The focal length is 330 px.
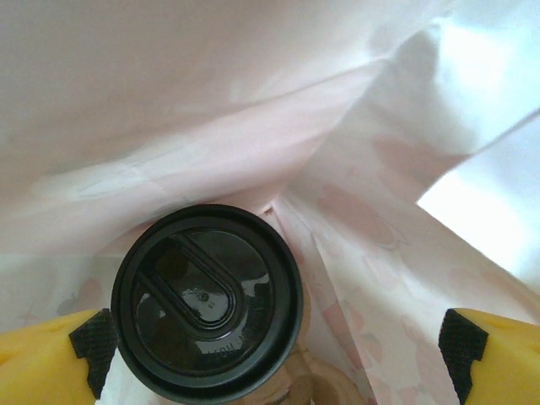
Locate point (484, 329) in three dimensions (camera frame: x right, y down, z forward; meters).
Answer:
(0.049, 0.029, 0.075)

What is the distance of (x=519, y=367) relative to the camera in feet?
0.212

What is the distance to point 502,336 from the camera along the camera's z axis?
0.072m

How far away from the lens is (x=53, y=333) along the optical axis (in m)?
0.076

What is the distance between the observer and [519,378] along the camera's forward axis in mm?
65

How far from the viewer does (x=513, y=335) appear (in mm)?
72

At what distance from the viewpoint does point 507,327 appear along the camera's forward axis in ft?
0.249

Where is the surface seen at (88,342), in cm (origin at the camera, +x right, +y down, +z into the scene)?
(-4.6, 3.6, 8.3)

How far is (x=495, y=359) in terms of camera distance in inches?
2.82

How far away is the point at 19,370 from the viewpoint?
0.063 metres

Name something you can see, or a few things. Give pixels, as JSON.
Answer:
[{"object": "takeout coffee", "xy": [206, 299]}]
